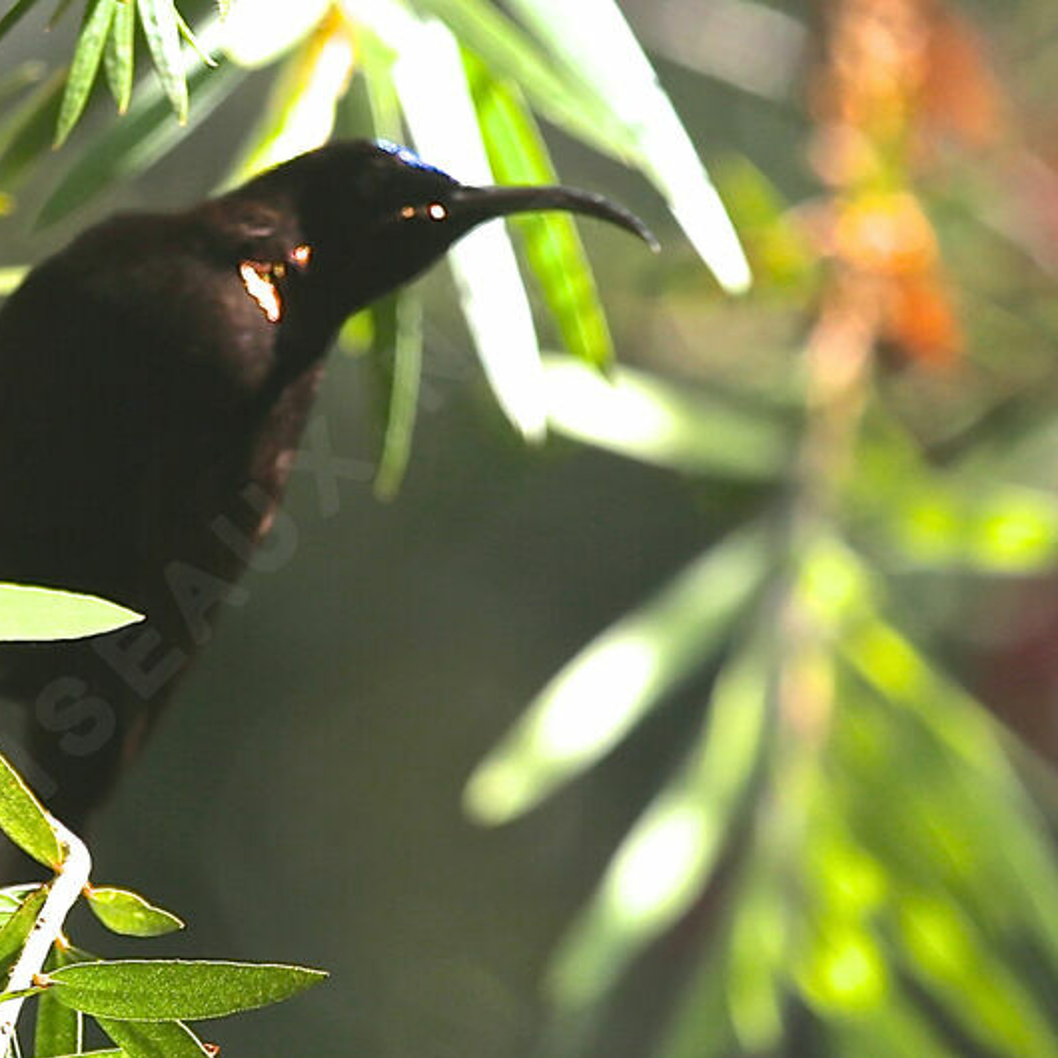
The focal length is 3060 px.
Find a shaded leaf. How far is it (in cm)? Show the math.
Position in the image: (176, 987)
Edge pixels: (48, 991), (324, 977)
Apparent size = sqrt((324 - 48)^2 + (991 - 977)^2) = 276 px
Actual size: about 3.1 cm
Distance from the camera = focal length * actual size / apparent size = 3060 * 3.1 / 276 = 34.4 cm
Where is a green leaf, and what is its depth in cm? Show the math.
Position in the image: (486, 246)
Edge pixels: (422, 26), (533, 438)
Apparent size = sqrt((533 - 422)^2 + (438 - 26)^2) = 427 px
Actual size: about 6.5 cm
Distance from the camera = focal length * actual size / apparent size = 3060 * 6.5 / 427 = 46.6 cm
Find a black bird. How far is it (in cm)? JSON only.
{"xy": [178, 418], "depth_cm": 42.8}
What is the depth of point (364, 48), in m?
0.468
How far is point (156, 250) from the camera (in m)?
0.434
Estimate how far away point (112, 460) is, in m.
0.426
